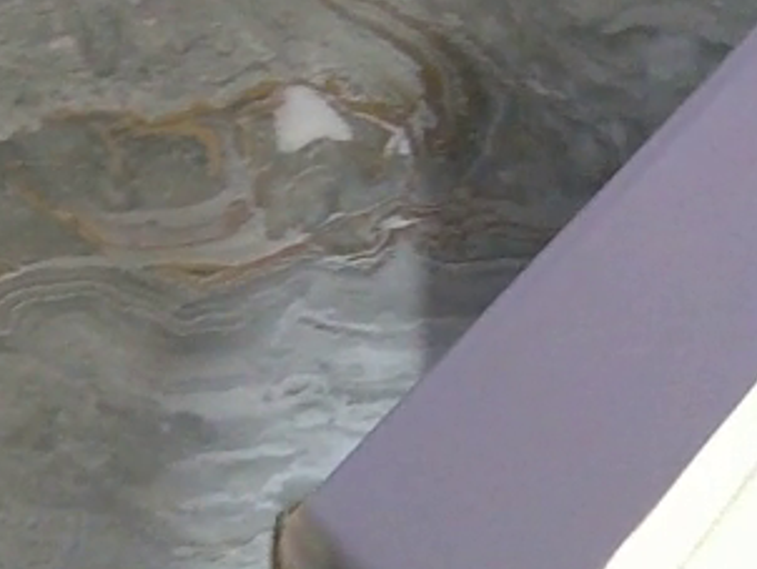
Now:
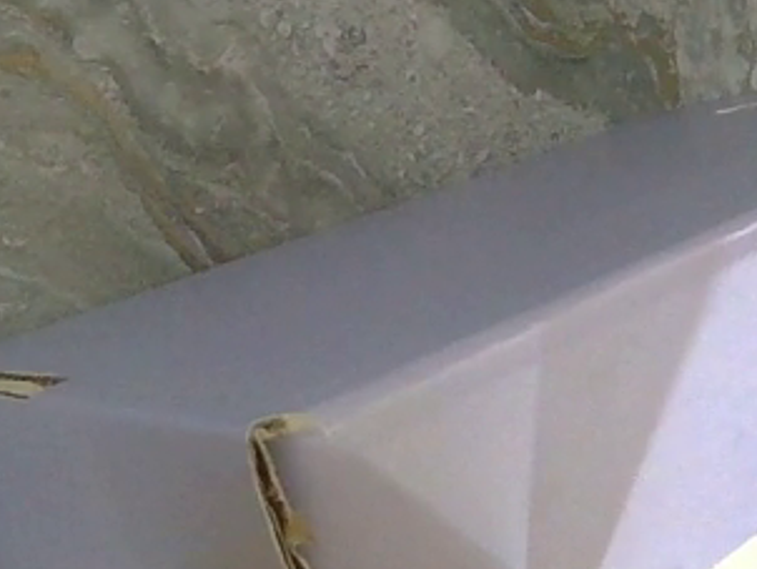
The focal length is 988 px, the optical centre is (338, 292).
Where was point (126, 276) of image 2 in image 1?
out of view
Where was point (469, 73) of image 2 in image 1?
out of view
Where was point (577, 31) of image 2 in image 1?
out of view
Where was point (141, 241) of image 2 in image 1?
out of view
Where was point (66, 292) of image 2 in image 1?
out of view
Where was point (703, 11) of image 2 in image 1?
out of view
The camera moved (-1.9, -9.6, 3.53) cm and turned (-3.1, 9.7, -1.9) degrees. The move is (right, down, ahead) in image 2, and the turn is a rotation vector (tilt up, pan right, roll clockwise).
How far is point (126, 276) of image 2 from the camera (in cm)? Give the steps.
Same point in image 1: out of view, so can't triangulate
Depth ≈ 21.5 cm
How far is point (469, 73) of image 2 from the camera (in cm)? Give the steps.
Same point in image 1: out of view, so can't triangulate
Depth ≈ 27.3 cm
